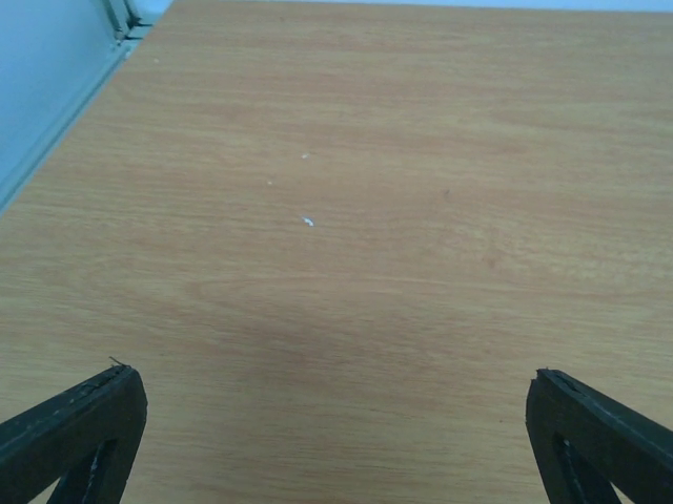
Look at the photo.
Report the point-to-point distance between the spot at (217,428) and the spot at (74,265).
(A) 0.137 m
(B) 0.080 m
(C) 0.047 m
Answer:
A
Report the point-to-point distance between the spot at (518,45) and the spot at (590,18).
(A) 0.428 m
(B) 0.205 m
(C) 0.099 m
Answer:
C
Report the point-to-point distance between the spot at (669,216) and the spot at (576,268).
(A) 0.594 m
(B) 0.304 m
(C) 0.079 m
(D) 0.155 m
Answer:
C
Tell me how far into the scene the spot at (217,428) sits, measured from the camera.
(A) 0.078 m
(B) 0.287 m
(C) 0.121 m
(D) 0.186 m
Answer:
D
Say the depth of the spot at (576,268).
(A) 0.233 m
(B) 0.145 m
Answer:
A
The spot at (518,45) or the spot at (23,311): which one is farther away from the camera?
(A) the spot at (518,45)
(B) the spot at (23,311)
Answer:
A
